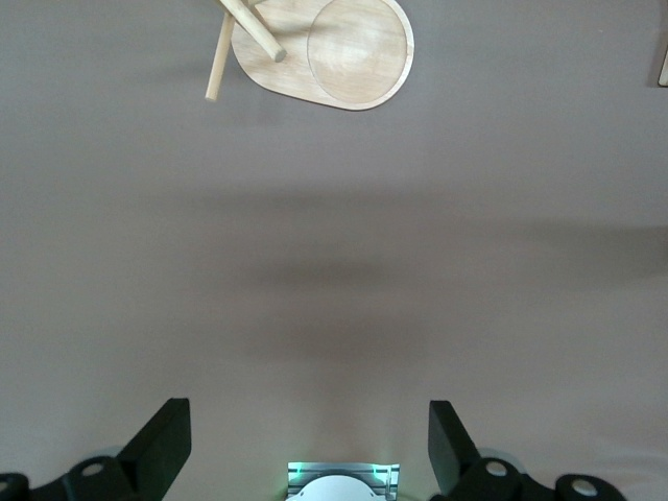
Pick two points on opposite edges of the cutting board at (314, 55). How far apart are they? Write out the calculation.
True size ≈ 21.1 cm
Opposite edges: (235, 55), (412, 55)
Size in pixels = 412 − 235 = 177 px
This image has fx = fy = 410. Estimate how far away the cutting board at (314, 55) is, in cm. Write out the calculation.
Distance from the camera = focal length × true size ÷ size in pixels = 410 × 21.1 ÷ 177 = 48.9 cm
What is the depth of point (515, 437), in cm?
68.2
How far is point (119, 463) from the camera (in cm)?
11.0
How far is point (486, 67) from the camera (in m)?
0.488
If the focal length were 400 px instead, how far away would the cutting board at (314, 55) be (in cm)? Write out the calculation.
Distance from the camera = focal length × true size ÷ size in pixels = 400 × 21.1 ÷ 177 = 47.7 cm
